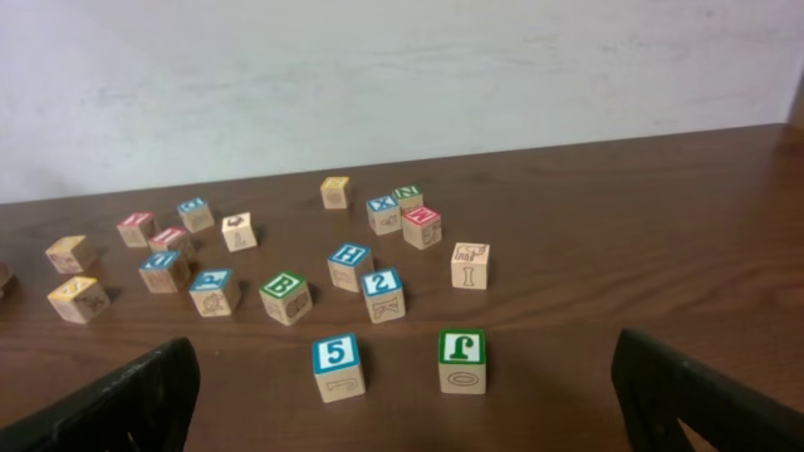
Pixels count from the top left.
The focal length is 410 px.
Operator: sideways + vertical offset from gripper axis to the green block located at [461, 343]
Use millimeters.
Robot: right by 41mm, down by 114mm
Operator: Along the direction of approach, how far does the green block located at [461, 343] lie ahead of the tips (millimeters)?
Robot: about 143mm
